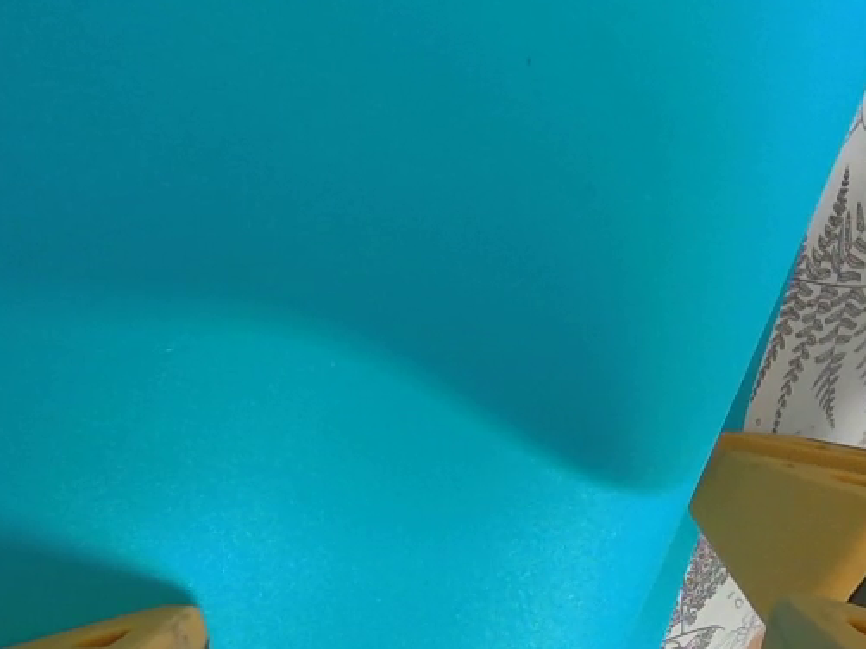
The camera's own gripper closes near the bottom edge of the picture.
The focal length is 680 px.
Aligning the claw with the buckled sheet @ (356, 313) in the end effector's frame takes 1.7 cm left and 4.0 cm up.
